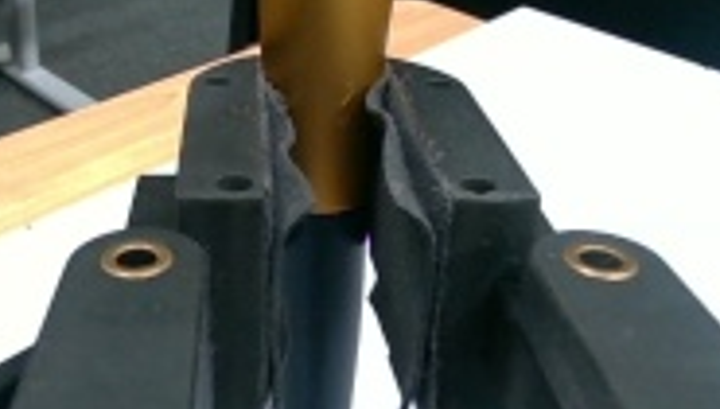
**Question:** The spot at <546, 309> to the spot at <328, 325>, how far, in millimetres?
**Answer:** ~43 mm

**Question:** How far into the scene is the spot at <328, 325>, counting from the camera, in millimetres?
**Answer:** It's roughly 111 mm from the lens.

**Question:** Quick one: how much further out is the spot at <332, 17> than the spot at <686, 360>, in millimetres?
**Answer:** Something like 28 mm.

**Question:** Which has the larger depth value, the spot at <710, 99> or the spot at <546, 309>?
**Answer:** Probably the spot at <710, 99>.

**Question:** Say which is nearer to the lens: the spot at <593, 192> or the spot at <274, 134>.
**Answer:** Closer: the spot at <274, 134>

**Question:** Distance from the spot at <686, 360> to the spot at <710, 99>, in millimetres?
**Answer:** approx 494 mm

